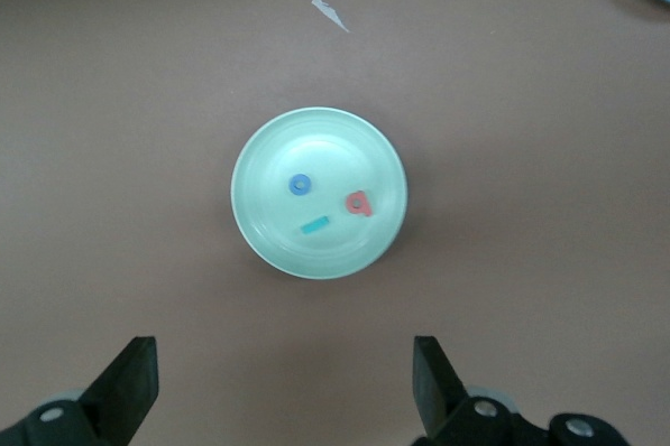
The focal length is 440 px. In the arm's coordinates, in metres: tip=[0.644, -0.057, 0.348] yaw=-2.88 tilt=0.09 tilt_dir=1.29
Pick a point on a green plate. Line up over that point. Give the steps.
Green plate: at (260, 244)
Spot straight below the gripper: (320, 185)
Gap right in the picture ≈ -0.070 m
Gap up in the picture ≈ -0.067 m
Picture right, in the arm's axes = (cos(yaw), sin(yaw)) = (cos(-2.88), sin(-2.88)) = (-0.966, -0.259)
Picture up, in the arm's axes = (-sin(yaw), cos(yaw)) = (0.259, -0.966)
Move = gap right * picture right + gap up * picture up = -0.070 * (-0.966, -0.259) + (-0.067) * (0.259, -0.966) = (0.050, 0.083) m
New position = tip + move = (0.644, -0.057) + (0.050, 0.083) = (0.694, 0.026) m
Distance to move = sqrt(0.050^2 + 0.083^2) = 0.097 m
Lined up to begin with (within 0.02 m)? 0.097 >= 0.02, so no
